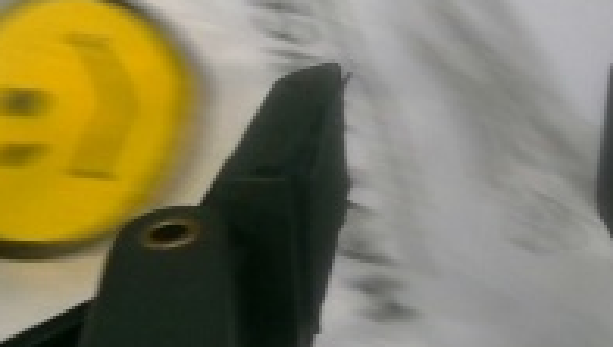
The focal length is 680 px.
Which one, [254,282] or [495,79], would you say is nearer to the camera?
[254,282]

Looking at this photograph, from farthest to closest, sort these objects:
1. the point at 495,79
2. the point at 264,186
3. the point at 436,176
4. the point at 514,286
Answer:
the point at 495,79 → the point at 436,176 → the point at 514,286 → the point at 264,186

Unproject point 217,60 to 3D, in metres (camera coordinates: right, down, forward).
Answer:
(-0.033, -0.043, 0.266)

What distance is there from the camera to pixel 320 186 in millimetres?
82

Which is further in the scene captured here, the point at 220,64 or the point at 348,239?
the point at 220,64

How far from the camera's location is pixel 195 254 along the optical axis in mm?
69

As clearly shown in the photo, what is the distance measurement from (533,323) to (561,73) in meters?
0.11

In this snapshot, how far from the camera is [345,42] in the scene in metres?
0.27

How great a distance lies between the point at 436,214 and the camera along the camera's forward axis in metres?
0.23

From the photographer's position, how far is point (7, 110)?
0.25 m

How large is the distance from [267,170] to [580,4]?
25.4cm

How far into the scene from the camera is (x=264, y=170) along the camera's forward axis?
0.246 feet

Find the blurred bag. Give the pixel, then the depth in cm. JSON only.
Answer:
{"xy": [76, 101], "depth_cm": 25.3}

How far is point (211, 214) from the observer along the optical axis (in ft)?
0.24

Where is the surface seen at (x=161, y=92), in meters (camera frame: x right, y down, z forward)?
(-0.051, -0.030, 0.255)

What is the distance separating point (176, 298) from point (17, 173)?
0.19 meters

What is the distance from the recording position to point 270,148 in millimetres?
79
